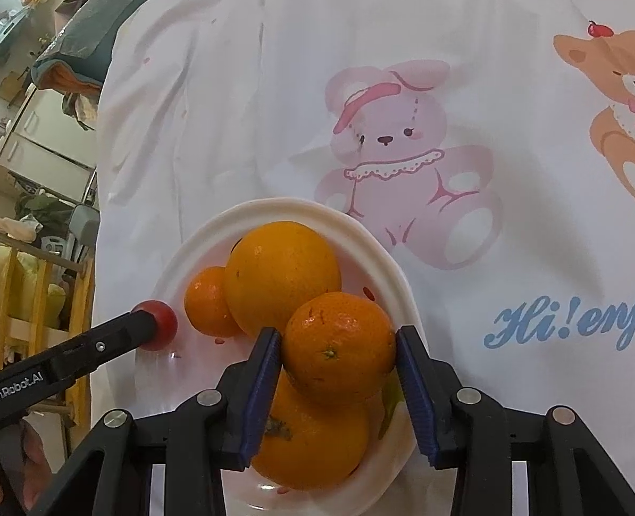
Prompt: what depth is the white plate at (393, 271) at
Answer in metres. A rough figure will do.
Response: Approximately 0.14 m

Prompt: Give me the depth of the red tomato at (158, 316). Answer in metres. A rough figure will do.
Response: Approximately 0.17 m

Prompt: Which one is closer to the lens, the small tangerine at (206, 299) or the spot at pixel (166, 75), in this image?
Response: The small tangerine at (206, 299)

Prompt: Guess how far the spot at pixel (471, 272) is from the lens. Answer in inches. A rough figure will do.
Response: Approximately 5 in

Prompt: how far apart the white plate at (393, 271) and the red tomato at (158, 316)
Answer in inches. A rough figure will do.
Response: Approximately 5 in

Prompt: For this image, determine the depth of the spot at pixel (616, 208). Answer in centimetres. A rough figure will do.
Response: Approximately 10 cm

